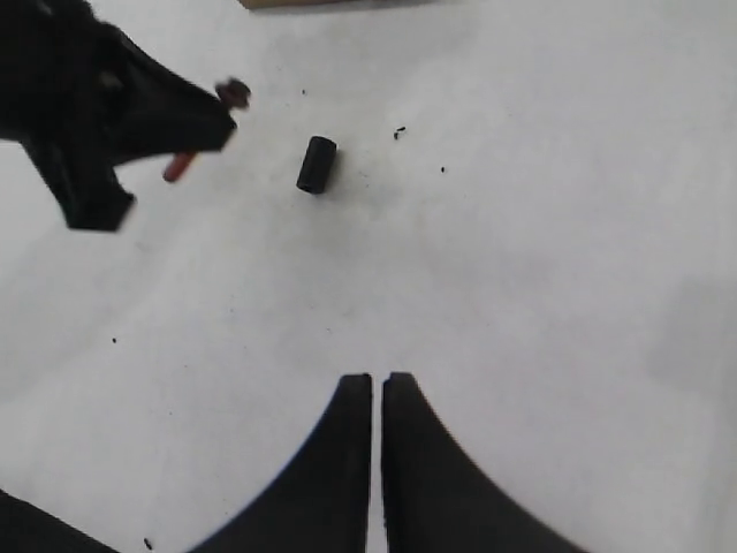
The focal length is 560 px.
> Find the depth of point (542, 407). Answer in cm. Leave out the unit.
26.8
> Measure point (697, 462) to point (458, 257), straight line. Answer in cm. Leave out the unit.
14.2
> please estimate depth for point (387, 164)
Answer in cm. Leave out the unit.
34.4
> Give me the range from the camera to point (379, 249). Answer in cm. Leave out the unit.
32.8
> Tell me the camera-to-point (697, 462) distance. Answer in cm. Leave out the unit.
23.8
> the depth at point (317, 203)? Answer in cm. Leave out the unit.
35.5
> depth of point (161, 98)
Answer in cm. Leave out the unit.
24.2
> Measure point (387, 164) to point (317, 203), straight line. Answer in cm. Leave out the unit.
5.1
